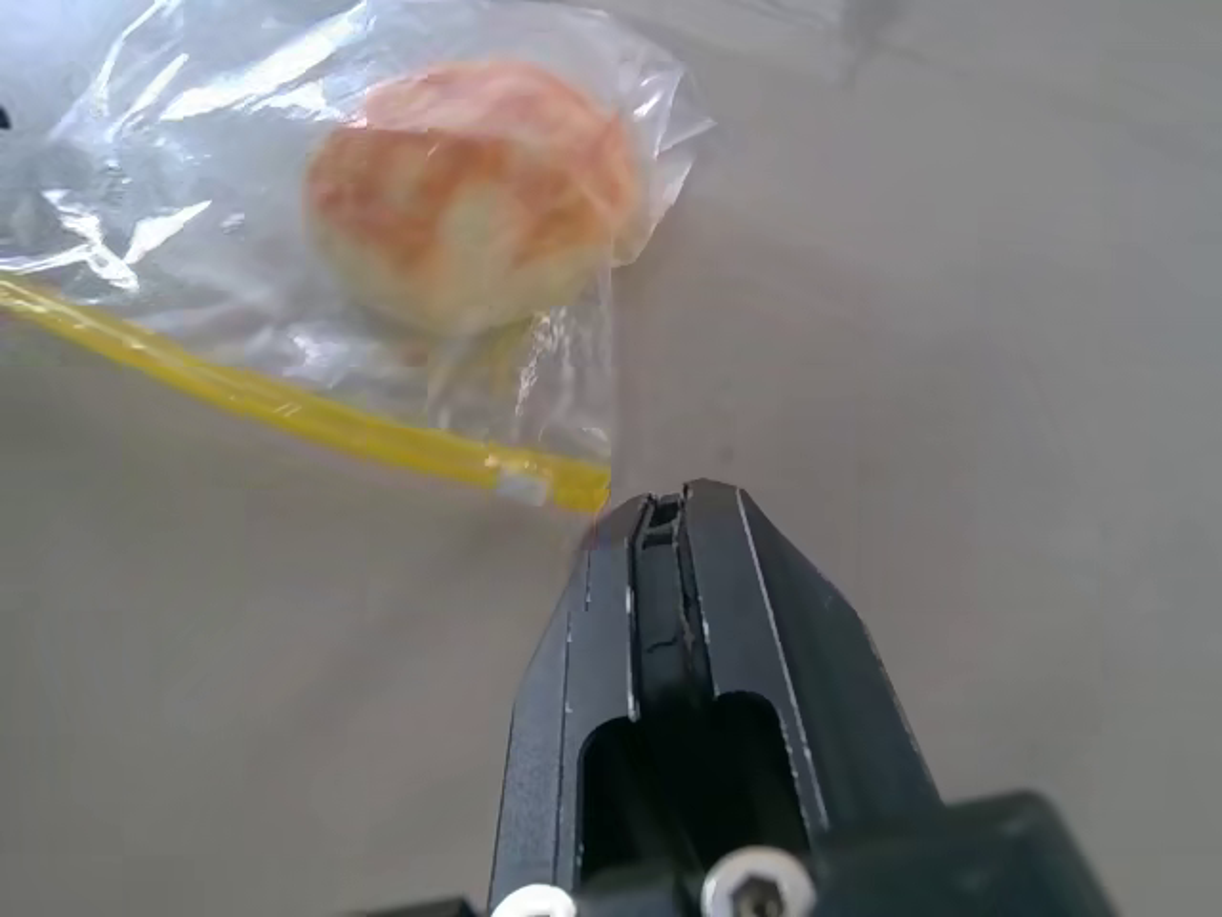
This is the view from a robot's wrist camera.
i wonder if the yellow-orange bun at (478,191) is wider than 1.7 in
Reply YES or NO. YES
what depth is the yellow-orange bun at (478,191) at Somewhere near 170 mm.
